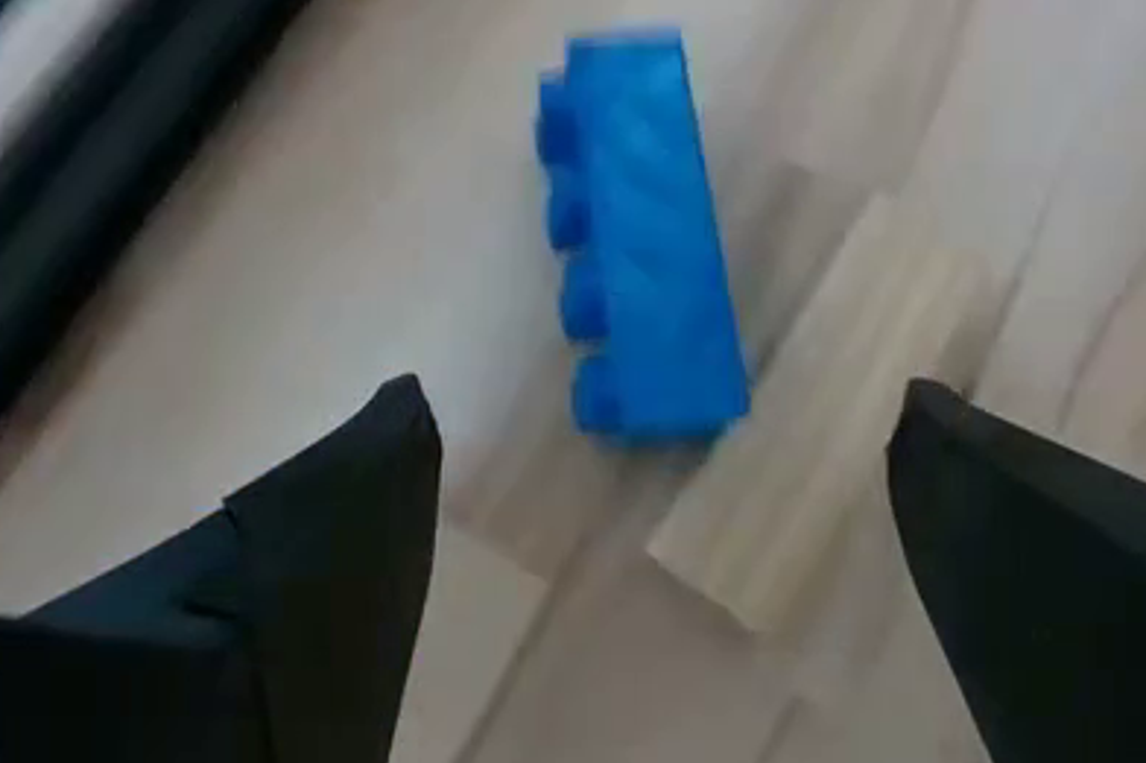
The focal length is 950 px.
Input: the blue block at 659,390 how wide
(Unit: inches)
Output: 0.9 inches.
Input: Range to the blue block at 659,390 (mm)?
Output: 140 millimeters.
